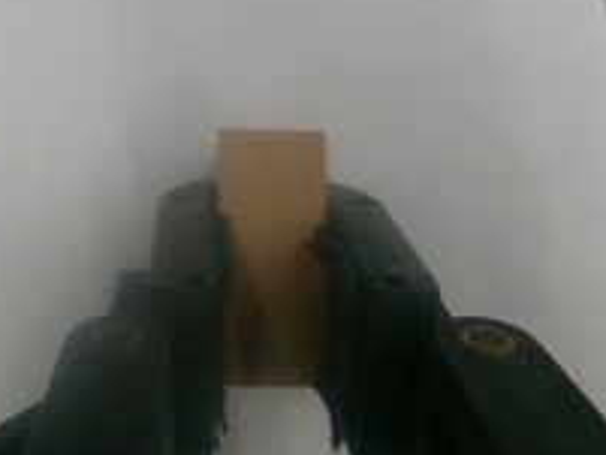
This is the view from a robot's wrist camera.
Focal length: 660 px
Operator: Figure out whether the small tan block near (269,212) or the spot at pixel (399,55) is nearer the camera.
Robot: The small tan block near (269,212) is in front.
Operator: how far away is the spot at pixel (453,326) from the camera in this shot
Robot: 7.8 cm from the camera.
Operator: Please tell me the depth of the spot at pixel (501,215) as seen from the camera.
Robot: Maybe 12.3 cm.
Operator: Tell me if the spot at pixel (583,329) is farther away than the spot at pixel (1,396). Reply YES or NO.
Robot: YES.
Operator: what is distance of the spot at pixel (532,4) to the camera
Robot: Somewhere near 12.8 cm.
